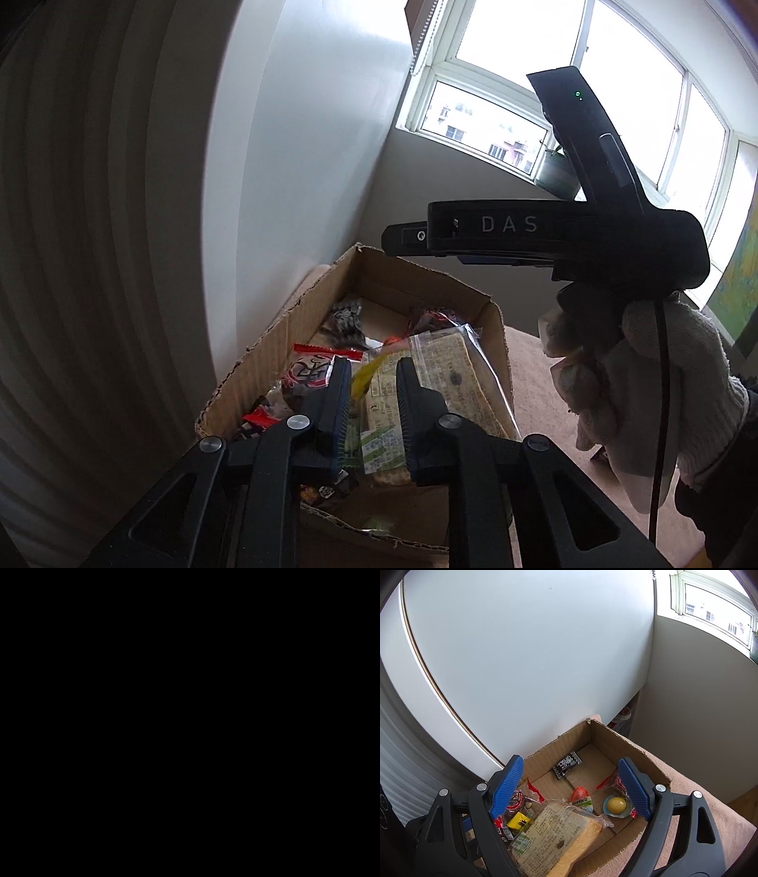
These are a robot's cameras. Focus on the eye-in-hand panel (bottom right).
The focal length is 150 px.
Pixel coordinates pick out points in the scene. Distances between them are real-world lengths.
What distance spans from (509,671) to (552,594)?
11.6 centimetres

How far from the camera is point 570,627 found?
18.4 centimetres

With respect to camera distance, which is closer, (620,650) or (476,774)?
(476,774)

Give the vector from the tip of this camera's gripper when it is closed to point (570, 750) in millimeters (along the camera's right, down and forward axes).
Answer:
(0, 14, 104)

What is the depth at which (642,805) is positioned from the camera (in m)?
0.066

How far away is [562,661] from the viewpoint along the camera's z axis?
206 mm

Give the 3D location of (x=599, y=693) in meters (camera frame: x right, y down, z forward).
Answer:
(0.067, -0.059, 0.327)

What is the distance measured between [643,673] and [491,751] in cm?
55.7

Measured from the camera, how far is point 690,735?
1.659ft

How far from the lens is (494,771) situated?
0.197 m

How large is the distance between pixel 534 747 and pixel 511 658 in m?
0.158

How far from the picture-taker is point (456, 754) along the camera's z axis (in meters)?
0.137

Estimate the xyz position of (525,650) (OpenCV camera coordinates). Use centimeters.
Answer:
(-5.4, -8.2, 15.7)

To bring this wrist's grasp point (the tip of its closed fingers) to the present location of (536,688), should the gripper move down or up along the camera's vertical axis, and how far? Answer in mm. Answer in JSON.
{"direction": "up", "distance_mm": 80}

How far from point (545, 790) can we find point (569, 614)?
268 millimetres

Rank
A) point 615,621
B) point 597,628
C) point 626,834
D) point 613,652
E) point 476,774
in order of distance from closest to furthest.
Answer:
point 626,834 < point 476,774 < point 597,628 < point 615,621 < point 613,652

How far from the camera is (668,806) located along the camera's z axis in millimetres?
52

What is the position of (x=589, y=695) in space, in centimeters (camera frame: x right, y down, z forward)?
(4.1, -5.1, 30.2)

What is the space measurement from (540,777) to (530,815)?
7.2 centimetres

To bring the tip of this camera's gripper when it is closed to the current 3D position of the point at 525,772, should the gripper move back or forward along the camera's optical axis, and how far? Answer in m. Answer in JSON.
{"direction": "forward", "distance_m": 0.067}

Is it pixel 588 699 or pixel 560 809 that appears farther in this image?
pixel 588 699

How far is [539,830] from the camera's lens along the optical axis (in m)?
0.126

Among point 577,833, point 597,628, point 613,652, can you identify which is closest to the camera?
point 577,833

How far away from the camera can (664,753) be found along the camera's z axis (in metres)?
0.696

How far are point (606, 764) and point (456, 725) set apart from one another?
221 mm

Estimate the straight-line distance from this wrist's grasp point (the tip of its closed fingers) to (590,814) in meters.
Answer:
0.066

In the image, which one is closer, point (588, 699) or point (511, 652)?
point (511, 652)
